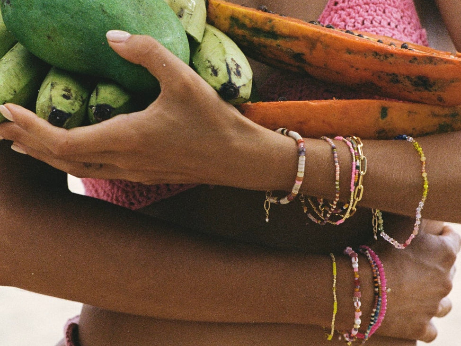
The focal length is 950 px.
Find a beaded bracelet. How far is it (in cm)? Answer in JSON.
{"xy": [419, 209], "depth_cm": 68.5}
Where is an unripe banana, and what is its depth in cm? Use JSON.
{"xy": [223, 66], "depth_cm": 61.6}
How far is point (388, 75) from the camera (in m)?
0.654
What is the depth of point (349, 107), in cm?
65.2
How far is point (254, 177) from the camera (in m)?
0.637
